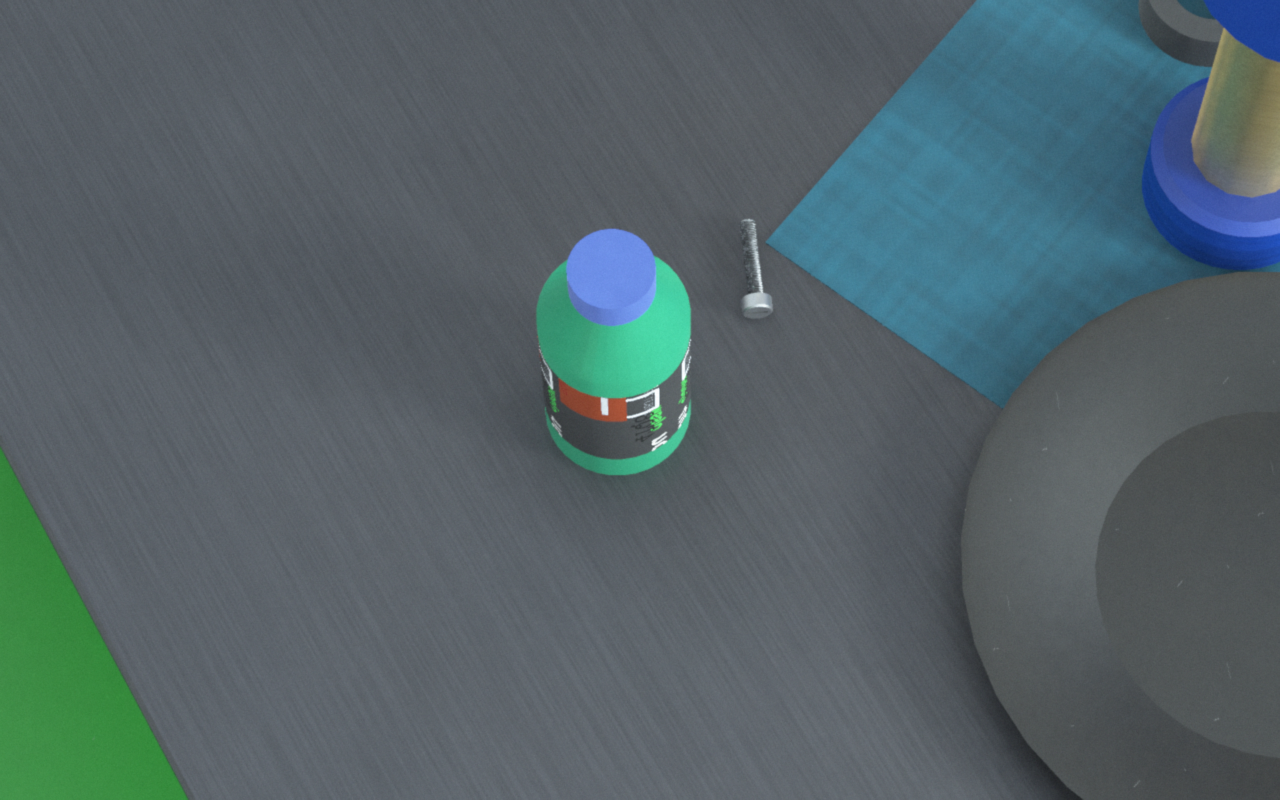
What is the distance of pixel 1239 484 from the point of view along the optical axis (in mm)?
1187

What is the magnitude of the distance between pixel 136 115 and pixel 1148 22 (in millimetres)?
390

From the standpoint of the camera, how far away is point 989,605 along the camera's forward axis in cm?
115.4

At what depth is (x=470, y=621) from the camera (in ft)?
3.853

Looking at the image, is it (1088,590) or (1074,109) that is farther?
(1074,109)

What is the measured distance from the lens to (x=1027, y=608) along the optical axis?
1158mm

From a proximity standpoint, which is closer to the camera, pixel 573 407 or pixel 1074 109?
pixel 573 407

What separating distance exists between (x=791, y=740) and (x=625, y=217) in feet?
0.706

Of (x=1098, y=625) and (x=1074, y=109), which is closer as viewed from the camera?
(x=1098, y=625)

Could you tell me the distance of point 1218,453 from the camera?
1.192 m

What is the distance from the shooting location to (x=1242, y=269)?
1221 millimetres

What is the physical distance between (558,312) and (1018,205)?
21.2cm

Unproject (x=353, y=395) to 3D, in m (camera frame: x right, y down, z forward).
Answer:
(-0.106, -0.002, 1.211)

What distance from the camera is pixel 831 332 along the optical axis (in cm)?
121.9

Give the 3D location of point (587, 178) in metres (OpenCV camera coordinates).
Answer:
(-0.020, -0.084, 1.247)

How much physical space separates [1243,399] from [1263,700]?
11.5cm

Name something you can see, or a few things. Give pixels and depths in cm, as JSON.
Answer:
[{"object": "bottle", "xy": [615, 355], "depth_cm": 111.7}]

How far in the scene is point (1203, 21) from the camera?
1248 millimetres
